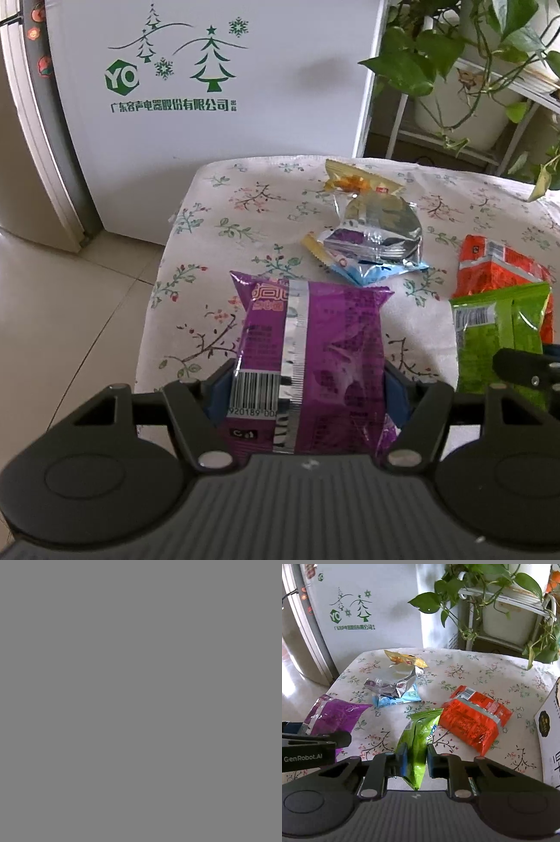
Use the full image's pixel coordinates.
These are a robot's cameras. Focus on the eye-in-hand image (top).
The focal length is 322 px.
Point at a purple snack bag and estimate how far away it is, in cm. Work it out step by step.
Location: (313, 345)
Opposite edges: (237, 366), (383, 377)
Apparent size = √((383 - 237)² + (377 - 366)²) = 146 px
Real size ≈ 6.0 cm
Distance from the camera = focal length · real size / apparent size = 322 · 6.0 / 146 = 13.2 cm
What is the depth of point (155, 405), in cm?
8.3
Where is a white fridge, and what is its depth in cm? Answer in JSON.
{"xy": [210, 108], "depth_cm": 35.1}
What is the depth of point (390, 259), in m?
0.216
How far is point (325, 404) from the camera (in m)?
0.119
